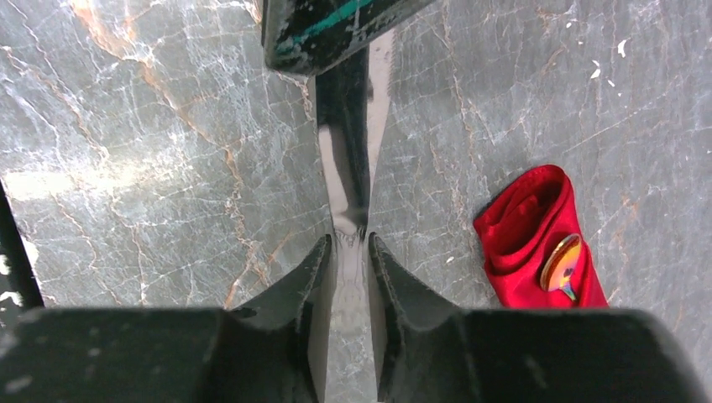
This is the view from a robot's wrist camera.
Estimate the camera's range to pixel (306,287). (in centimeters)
9.2 cm

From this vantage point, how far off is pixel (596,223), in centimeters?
28.9 cm

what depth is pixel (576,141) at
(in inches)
10.0 in

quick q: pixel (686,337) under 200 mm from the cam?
Nope

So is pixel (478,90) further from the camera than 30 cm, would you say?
Nope

